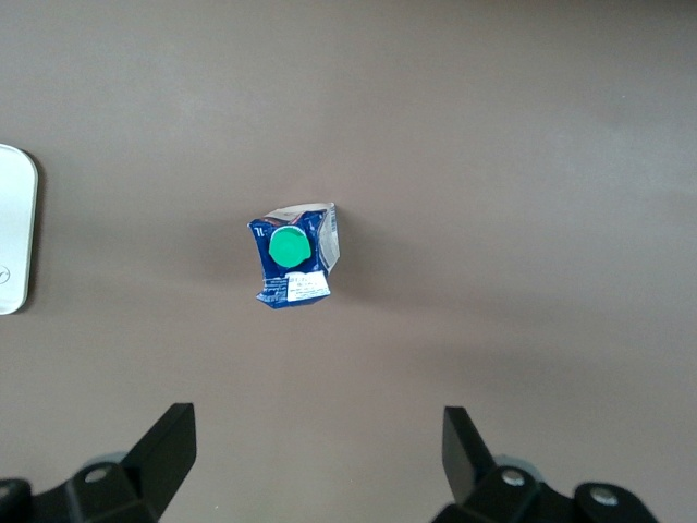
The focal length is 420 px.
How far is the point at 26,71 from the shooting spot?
0.51 metres

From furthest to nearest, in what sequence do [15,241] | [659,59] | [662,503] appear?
[662,503] > [15,241] > [659,59]

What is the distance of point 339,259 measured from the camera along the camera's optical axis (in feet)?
1.79

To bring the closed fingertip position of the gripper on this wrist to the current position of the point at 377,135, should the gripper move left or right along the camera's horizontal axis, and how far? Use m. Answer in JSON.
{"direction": "right", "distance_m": 0.043}

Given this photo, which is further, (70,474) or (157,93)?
(70,474)

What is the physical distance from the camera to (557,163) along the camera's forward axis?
0.52m

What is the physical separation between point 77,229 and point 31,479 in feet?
1.27

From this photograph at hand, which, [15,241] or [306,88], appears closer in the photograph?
[306,88]

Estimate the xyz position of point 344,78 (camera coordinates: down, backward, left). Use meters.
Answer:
(-0.221, -0.504, 0.008)

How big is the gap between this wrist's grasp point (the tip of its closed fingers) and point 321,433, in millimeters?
468

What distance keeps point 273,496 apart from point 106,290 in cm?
37.8

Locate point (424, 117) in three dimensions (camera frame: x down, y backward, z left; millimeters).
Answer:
(-177, -511, -89)

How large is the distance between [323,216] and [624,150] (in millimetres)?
394

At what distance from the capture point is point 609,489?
0.10 metres

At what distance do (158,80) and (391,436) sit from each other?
55.7 cm

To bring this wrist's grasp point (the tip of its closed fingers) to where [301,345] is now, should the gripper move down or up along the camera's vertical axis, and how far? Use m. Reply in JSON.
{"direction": "down", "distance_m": 0.052}

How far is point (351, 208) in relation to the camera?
1.751 feet

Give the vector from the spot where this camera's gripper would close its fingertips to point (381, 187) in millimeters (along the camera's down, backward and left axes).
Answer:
(-154, -364, -49)

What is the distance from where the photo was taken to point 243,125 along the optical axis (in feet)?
1.69

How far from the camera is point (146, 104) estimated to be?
51.2 cm

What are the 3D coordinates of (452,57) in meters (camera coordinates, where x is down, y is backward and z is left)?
(-0.245, -0.497, -0.120)

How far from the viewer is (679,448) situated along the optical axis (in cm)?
58.9

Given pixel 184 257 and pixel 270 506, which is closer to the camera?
pixel 184 257

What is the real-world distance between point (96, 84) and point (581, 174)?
1.989ft

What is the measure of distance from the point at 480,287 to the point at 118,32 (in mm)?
544

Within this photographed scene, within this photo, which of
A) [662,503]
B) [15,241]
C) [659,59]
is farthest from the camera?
[662,503]

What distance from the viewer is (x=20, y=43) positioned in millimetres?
500
